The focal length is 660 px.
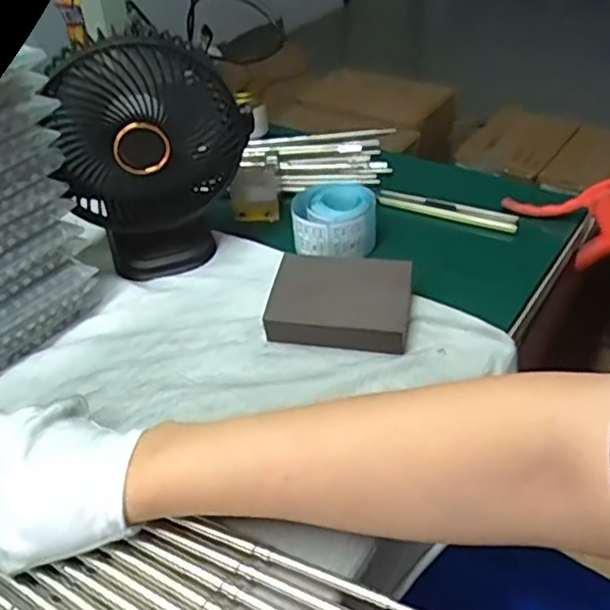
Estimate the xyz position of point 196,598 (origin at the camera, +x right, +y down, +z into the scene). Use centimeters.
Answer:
(-5.3, 14.4, 32.1)

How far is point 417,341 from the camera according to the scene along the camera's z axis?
0.461m

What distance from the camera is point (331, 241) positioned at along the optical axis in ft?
1.722

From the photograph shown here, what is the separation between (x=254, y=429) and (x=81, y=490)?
0.093 metres

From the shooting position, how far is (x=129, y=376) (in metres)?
0.457

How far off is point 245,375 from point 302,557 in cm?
14.0

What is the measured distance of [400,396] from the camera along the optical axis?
314mm

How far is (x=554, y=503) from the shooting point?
0.271 meters

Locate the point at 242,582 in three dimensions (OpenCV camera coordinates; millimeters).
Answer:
(-31, 138, 327)

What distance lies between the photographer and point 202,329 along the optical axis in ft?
1.596

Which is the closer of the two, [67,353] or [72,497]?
[72,497]

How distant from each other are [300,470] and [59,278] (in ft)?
0.844

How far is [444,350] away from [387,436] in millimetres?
166

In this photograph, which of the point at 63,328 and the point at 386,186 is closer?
the point at 63,328

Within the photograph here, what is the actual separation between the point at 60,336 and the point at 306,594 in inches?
11.01

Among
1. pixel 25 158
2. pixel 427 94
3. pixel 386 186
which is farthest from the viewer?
pixel 427 94

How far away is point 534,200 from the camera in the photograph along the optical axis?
1.891 feet

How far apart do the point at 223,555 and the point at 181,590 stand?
0.086 feet

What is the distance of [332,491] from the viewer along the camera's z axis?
0.304 meters

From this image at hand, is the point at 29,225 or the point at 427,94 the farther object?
the point at 427,94

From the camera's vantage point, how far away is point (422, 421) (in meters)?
0.292

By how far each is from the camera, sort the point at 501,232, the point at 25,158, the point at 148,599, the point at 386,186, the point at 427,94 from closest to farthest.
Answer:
the point at 148,599 → the point at 25,158 → the point at 501,232 → the point at 386,186 → the point at 427,94

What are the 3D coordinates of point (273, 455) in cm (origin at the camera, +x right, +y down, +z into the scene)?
(-1.5, 7.0, 30.6)
